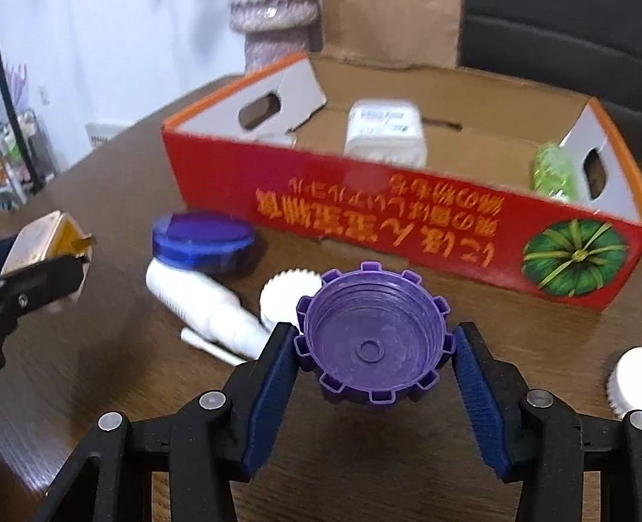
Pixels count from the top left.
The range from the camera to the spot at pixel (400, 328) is 4.6 in.
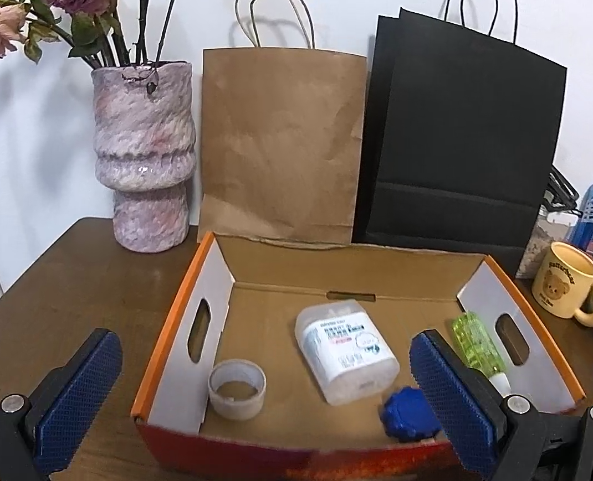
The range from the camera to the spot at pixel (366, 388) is 9.9 in.
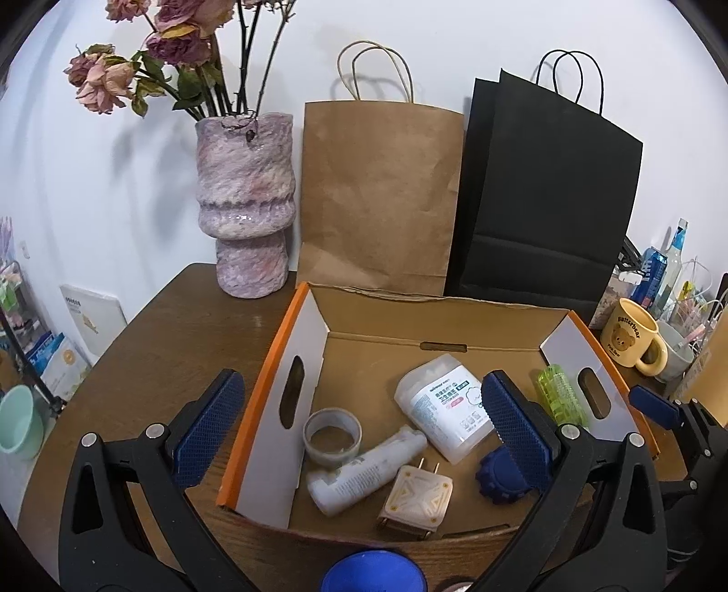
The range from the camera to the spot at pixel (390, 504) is 5.3 in.
